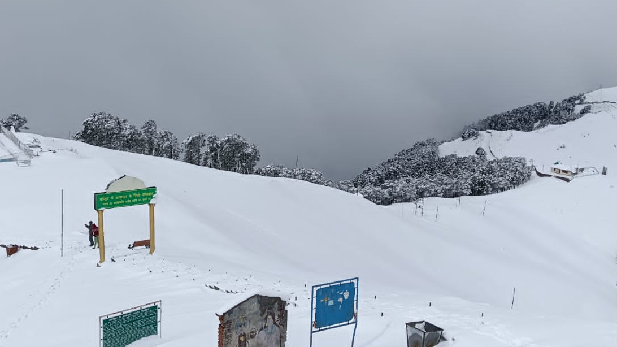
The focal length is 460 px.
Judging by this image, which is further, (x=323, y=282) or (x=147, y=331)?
(x=323, y=282)

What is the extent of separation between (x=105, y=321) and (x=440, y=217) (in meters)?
51.4

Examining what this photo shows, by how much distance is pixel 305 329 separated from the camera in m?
12.0

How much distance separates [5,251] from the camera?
63.3 ft

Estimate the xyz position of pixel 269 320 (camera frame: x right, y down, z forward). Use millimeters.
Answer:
(-781, 2866, 9146)

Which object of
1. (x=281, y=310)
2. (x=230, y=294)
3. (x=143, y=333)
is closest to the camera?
(x=281, y=310)

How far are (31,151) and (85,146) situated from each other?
1543 centimetres

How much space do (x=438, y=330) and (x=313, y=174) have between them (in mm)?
68005

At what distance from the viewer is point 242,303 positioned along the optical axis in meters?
8.74

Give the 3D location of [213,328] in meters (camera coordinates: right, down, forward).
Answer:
(-2.39, 3.85, 11.59)

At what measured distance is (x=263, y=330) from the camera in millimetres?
9093

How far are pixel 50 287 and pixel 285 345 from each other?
9.89 metres

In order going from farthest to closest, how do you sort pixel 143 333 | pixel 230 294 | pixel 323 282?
pixel 323 282
pixel 230 294
pixel 143 333

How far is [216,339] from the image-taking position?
10569 millimetres

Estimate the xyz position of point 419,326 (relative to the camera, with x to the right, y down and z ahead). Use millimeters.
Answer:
(2435, 3390, 10684)

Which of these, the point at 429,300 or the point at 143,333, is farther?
the point at 429,300

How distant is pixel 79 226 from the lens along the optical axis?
961 inches

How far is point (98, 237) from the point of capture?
2046cm

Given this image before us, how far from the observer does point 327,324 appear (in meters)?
9.90

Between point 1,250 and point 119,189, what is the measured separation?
6.54m

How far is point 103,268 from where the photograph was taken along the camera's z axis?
17.4 meters

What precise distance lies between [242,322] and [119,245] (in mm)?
14267
